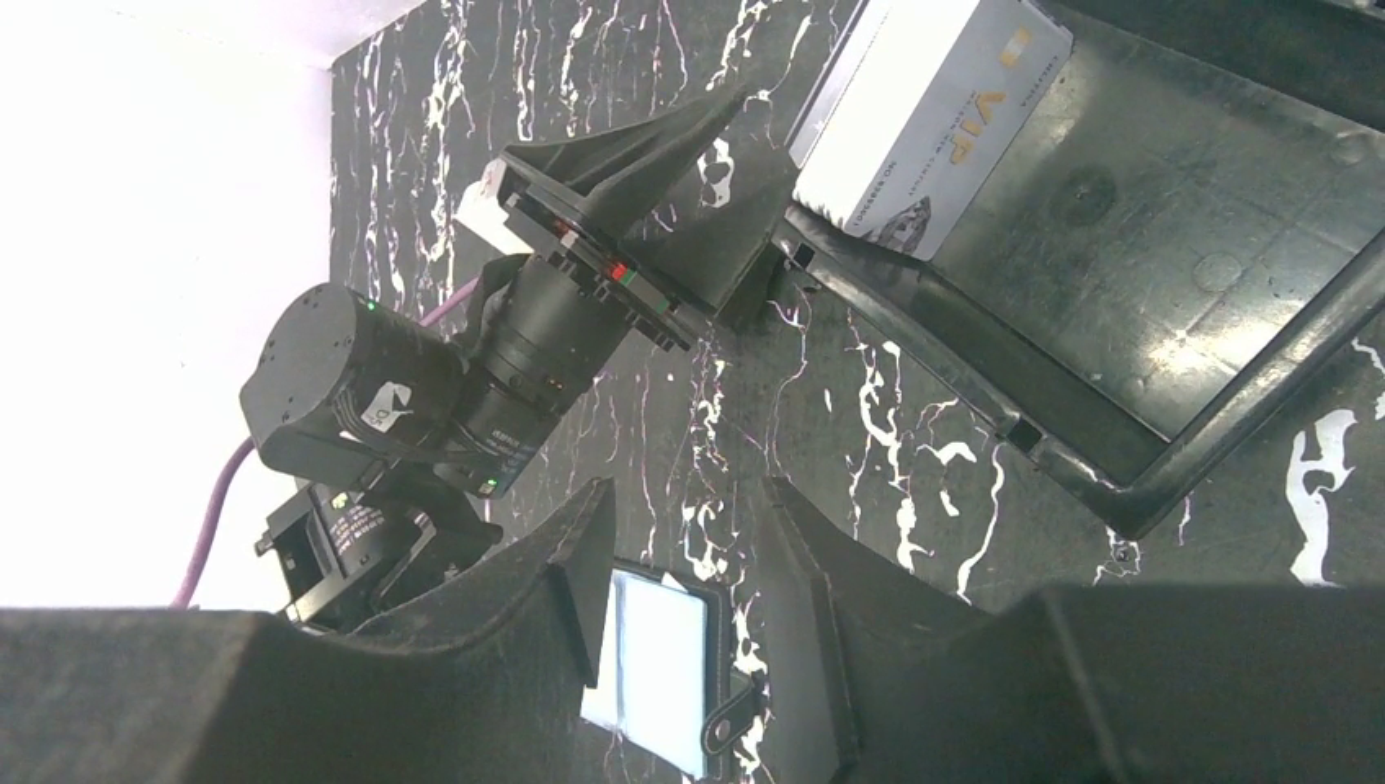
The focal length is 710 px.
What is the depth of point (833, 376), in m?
0.316
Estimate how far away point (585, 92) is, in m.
0.438
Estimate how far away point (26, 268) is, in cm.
63.2
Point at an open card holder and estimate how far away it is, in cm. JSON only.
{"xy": [657, 667], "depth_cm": 38.7}
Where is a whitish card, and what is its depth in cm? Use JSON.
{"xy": [935, 120], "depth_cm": 23.1}
